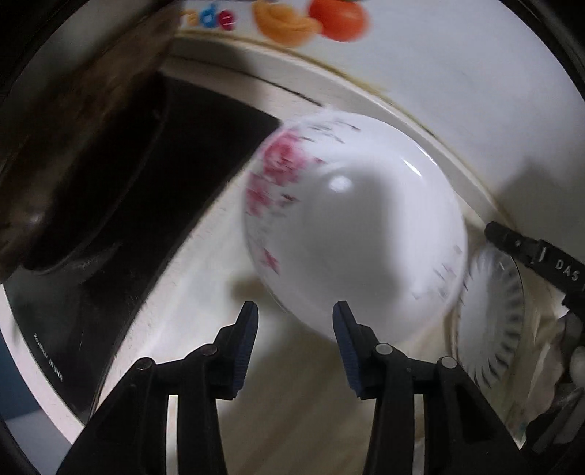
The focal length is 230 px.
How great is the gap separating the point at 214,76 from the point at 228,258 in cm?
28.0

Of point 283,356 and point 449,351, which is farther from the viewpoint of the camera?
point 449,351

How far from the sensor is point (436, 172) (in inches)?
8.59

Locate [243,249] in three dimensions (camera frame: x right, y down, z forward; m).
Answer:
(-0.046, 0.002, 0.201)

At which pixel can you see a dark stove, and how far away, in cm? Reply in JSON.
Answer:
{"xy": [146, 204], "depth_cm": 19.0}

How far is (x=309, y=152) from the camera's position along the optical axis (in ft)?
0.714

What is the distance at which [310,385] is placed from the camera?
7.09 inches

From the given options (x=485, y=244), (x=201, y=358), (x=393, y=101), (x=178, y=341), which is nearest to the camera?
(x=201, y=358)

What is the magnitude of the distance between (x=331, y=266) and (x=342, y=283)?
0.78 inches

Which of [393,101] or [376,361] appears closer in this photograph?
[376,361]

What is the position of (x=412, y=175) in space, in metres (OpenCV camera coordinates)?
(0.144, -0.086, 0.235)

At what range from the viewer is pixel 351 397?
0.182 metres

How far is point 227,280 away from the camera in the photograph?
0.630 ft

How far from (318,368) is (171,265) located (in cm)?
16.7

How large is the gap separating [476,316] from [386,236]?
0.191 meters

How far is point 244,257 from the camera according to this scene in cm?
19.9

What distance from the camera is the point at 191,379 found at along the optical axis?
0.057m

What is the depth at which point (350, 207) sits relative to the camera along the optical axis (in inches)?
8.97
